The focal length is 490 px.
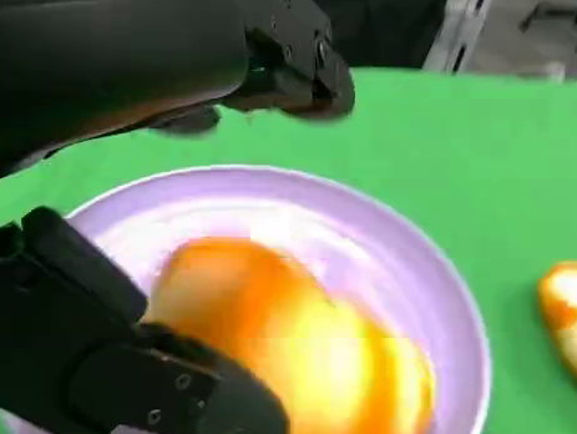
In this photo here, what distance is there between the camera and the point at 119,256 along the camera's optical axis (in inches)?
9.37

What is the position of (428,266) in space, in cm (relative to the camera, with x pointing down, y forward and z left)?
(2.4, 24.2, -6.7)

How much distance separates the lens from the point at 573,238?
0.309 meters

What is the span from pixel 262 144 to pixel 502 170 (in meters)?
0.174

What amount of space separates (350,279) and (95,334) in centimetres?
17.5

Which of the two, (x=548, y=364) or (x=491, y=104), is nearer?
(x=548, y=364)

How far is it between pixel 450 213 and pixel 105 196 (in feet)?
0.675

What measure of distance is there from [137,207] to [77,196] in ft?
0.172

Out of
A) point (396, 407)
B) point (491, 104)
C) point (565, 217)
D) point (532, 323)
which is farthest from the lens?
point (491, 104)

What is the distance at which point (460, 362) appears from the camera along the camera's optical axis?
204 mm

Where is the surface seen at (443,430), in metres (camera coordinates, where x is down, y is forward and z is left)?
(0.079, 0.182, -0.056)

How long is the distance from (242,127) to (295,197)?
112mm

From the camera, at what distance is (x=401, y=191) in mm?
325

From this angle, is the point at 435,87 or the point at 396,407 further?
the point at 435,87

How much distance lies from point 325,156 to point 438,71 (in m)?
0.677

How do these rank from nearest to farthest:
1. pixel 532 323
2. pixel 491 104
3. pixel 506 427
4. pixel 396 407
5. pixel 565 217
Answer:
pixel 396 407, pixel 506 427, pixel 532 323, pixel 565 217, pixel 491 104

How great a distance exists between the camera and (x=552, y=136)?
41.1cm

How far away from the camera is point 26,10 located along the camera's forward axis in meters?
0.056

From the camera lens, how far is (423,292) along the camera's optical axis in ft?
0.781

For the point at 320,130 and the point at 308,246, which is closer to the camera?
the point at 308,246

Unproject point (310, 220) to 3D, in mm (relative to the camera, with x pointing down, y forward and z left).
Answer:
(2, 272, -12)

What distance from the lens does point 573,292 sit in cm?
23.9

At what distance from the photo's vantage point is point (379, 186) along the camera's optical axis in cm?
32.7
